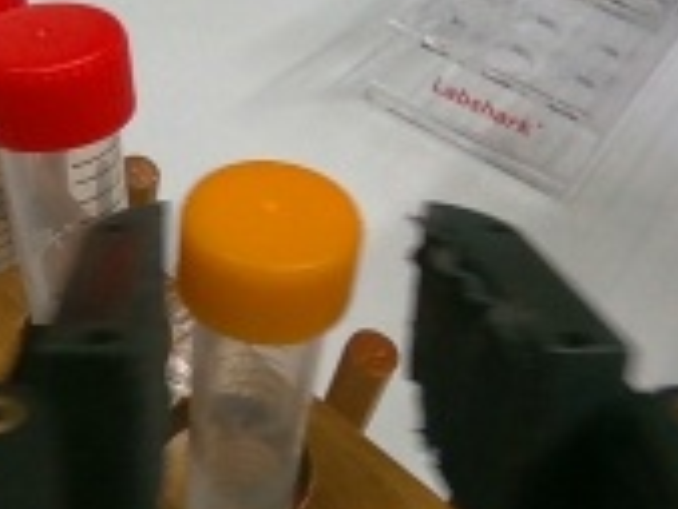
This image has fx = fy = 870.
The distance from the camera to pixel (599, 150) is 33.2 centimetres.
The range from the camera to pixel (114, 350) is 7.1 centimetres.
In the real scene, pixel (114, 350) and pixel (403, 170) are separated by 24.0 centimetres, point to point.
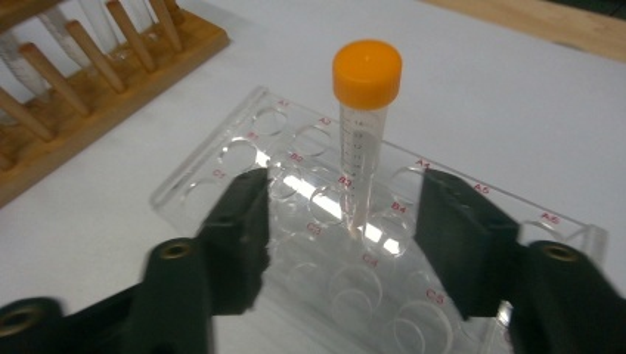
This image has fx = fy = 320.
The distance from the camera to pixel (383, 46) is 9.7 centimetres.
The range from the camera to pixel (229, 339) is 16.7 centimetres.
In the real scene, pixel (467, 260) and pixel (391, 65) are separated by 5.7 centimetres, point to point.
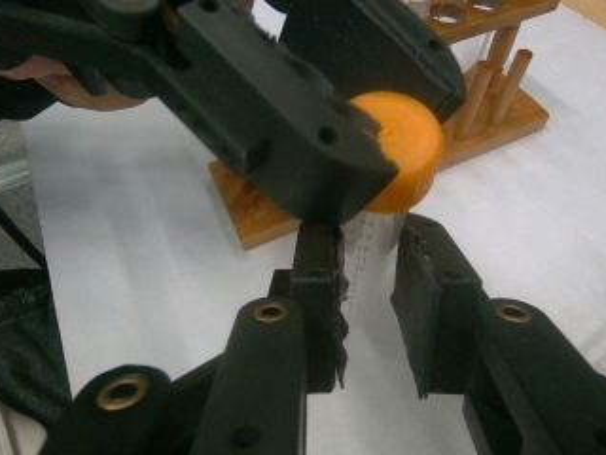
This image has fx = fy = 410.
The distance from the camera to pixel (599, 133) is 29.6 centimetres.
The range from the camera to pixel (137, 336) is 22.9 centimetres.
In the real scene, pixel (279, 217) and pixel (552, 103) are separated by 24.2 centimetres, point to point.
